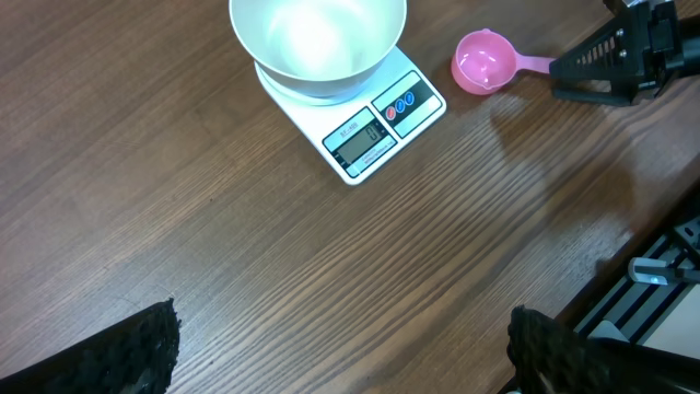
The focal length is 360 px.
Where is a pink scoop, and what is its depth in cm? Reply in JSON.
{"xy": [487, 61], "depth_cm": 41.9}
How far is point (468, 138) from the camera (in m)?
0.42
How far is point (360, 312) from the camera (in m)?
0.38
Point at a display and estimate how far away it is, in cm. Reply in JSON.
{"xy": [365, 138], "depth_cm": 39.4}
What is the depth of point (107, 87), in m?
0.41
